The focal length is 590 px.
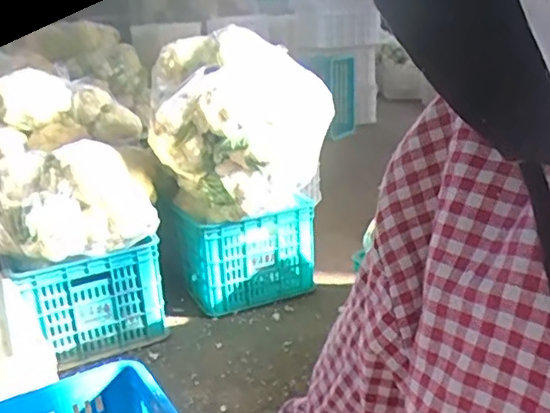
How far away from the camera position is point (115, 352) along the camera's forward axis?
1.41 metres

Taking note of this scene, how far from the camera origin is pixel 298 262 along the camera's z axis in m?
1.61

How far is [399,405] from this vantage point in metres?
0.25

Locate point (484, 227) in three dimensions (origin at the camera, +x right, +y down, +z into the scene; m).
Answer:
(0.067, 0.007, 0.188)

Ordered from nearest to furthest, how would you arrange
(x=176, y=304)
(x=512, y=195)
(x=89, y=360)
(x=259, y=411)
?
(x=512, y=195) → (x=259, y=411) → (x=89, y=360) → (x=176, y=304)

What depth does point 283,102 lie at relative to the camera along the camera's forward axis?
1.47 metres

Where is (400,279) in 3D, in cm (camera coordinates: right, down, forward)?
(4.8, 2.8, 22.6)

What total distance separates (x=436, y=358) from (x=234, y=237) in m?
1.31

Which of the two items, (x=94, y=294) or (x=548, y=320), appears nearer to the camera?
(x=548, y=320)

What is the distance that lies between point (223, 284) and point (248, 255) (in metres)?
0.10

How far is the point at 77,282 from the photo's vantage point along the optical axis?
1297mm

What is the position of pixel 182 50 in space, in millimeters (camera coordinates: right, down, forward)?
(-223, -378, 1427)

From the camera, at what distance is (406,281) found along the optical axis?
226 mm

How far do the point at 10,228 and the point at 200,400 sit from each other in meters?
0.53

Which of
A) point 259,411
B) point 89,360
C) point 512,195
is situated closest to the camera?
point 512,195

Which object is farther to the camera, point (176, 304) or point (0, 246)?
point (176, 304)

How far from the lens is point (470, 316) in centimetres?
18.2

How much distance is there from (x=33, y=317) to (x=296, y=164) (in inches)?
28.04

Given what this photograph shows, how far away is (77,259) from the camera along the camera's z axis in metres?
1.26

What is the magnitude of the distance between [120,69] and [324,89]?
4.260 ft

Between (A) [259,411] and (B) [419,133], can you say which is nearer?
(B) [419,133]

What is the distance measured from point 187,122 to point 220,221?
0.28 meters

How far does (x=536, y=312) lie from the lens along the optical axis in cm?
16.4
